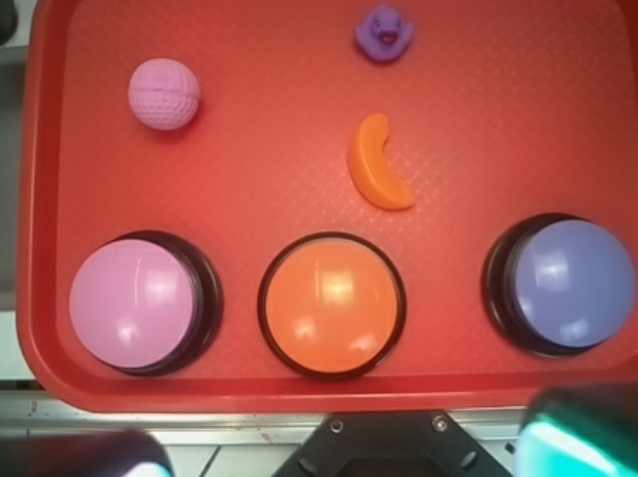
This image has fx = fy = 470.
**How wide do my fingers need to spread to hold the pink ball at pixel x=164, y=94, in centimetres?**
3.9 centimetres

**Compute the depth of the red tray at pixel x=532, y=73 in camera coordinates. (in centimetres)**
29.8 centimetres

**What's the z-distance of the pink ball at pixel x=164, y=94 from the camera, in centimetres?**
25.9 centimetres

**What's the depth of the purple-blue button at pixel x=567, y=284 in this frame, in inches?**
10.0 inches

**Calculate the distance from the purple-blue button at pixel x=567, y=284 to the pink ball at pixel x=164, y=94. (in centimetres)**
24.9 centimetres

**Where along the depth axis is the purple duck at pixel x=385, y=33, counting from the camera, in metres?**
0.275 metres

